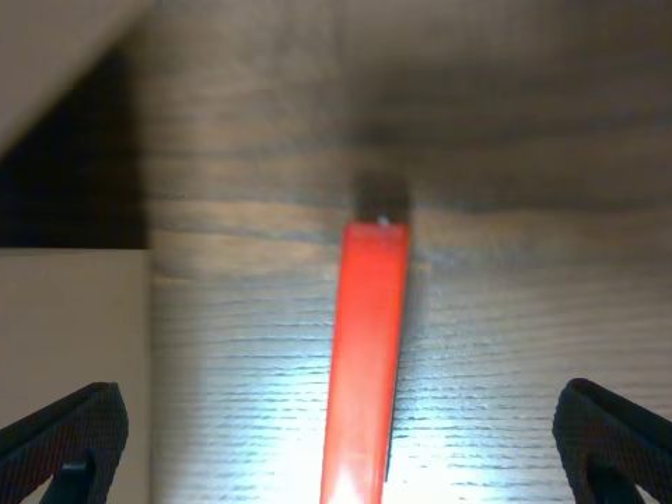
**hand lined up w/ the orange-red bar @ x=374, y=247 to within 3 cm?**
yes

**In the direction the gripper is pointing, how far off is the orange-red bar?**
6.4 cm

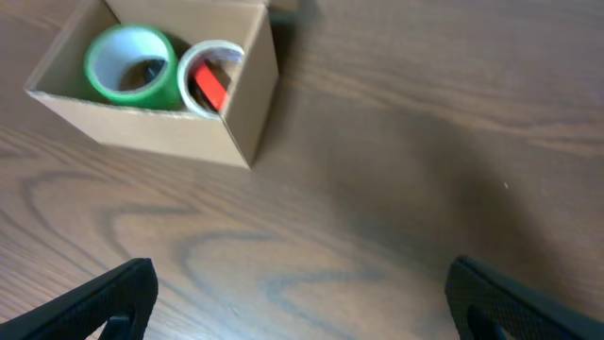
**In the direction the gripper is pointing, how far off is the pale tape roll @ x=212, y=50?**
31.2 cm

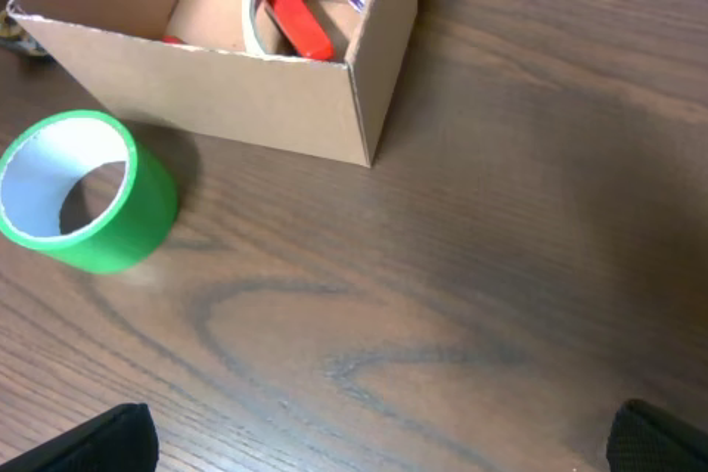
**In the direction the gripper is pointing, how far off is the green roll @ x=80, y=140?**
23.4 cm

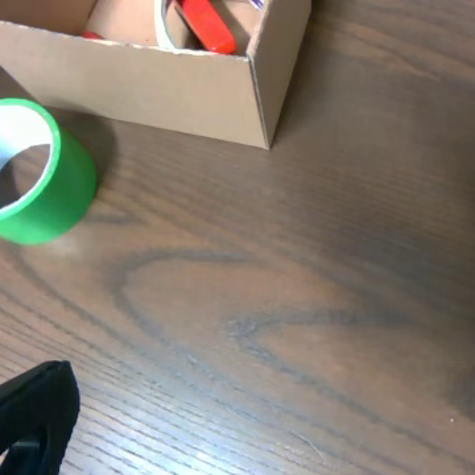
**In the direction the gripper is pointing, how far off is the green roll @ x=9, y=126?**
23.4 cm

